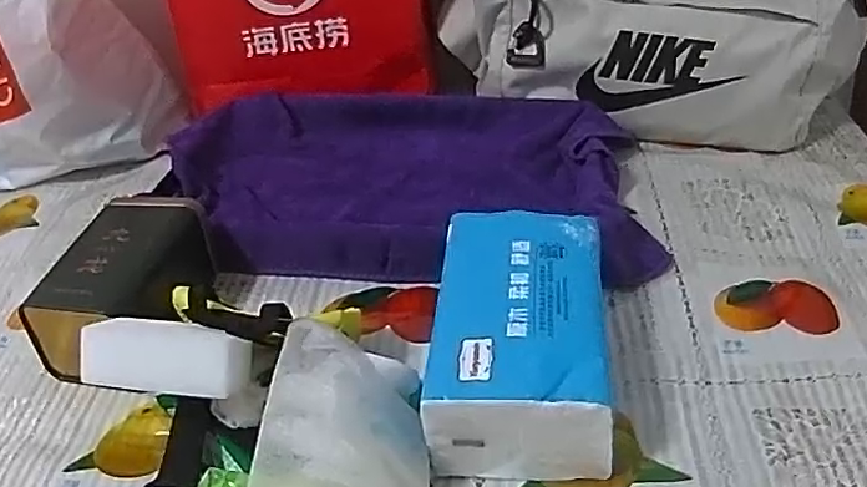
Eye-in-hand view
Tell me the width of the blue tissue pack in the real world. I need it in inches. Answer: Probably around 3 inches.
Which is farther out, the blue tissue pack or the purple towel? Answer: The purple towel is deeper.
Tell me how far into the scene the dark tea tin sits, measured from the camera. I need it in inches. Answer: I'd say 17 inches.
Depth to the white sponge block, please. I need it in inches. Answer: Its depth is about 14 inches.
